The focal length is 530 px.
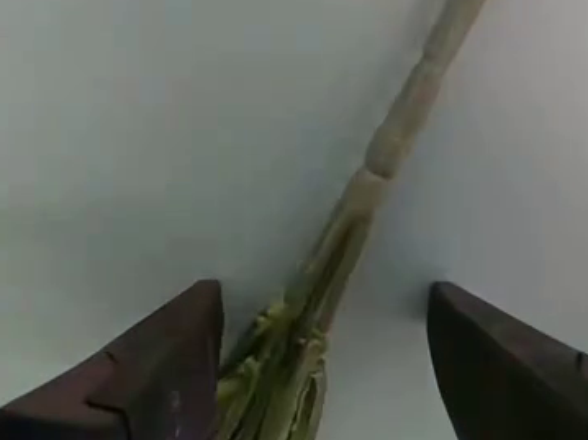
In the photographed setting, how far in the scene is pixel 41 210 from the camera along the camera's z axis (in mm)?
95

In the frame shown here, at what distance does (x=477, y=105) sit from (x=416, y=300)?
0.127 feet

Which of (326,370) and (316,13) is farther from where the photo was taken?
(326,370)

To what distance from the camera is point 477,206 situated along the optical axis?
0.093 metres

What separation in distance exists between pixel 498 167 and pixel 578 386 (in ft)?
0.125

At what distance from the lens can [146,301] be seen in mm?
106

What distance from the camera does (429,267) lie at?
99mm

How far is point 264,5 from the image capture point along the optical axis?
3.10 inches

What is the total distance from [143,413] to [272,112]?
0.050m

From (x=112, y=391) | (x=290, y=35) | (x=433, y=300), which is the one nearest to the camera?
(x=112, y=391)

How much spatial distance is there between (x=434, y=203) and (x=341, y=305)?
27mm

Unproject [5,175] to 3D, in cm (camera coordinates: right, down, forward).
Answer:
(-5.1, -0.8, 9.1)

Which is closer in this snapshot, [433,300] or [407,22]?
[407,22]

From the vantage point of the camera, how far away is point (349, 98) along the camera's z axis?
0.087 metres

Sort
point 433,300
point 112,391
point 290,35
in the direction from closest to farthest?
1. point 112,391
2. point 290,35
3. point 433,300

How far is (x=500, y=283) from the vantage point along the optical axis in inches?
3.94

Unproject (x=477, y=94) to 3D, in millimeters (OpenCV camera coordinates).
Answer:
(29, -20, 84)

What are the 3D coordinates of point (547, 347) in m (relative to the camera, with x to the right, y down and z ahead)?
(0.036, 0.018, 0.077)

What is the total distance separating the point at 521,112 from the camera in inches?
3.37

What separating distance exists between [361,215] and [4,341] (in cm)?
7.8

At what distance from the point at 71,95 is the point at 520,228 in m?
0.080

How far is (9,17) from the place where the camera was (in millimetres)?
78
